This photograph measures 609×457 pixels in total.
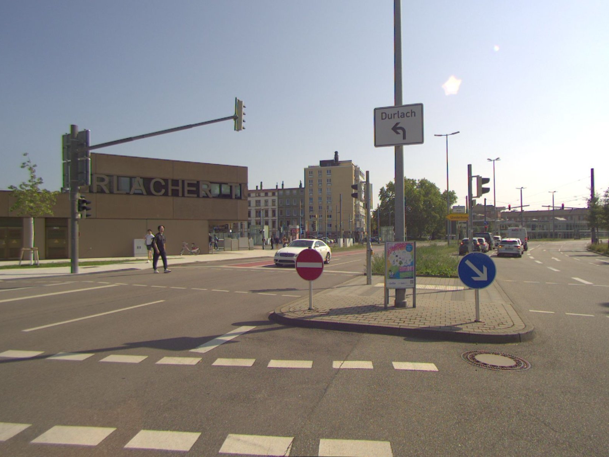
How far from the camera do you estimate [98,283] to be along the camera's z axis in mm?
11444

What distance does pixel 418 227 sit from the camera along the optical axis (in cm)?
644

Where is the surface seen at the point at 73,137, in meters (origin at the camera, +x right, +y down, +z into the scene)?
(-10.00, -3.78, 16.62)

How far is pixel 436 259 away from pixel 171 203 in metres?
23.0

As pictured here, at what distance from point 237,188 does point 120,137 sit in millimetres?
18515

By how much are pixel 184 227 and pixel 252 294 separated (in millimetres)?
23824

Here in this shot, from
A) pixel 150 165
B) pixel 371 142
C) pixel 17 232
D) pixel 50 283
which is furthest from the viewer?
pixel 150 165

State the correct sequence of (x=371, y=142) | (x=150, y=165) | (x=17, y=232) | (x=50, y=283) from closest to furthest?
(x=371, y=142) < (x=50, y=283) < (x=17, y=232) < (x=150, y=165)

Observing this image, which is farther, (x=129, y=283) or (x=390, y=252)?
(x=129, y=283)

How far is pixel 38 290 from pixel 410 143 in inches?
380

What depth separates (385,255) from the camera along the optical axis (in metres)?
7.22

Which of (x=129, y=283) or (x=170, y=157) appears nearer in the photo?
(x=129, y=283)

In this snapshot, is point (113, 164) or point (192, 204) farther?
point (192, 204)

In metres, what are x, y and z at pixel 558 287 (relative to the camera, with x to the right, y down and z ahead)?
(7.50, 1.67, 10.77)

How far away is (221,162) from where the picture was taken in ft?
109

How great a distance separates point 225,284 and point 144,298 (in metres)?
2.81

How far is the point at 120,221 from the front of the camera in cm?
2917

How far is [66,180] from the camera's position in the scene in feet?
56.5

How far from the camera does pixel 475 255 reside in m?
6.03

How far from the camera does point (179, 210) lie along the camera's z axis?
31255mm

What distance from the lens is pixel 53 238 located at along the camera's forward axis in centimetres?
2741

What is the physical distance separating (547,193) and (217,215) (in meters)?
29.3

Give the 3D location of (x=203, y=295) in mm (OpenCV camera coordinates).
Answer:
(-2451, 1558, 9168)
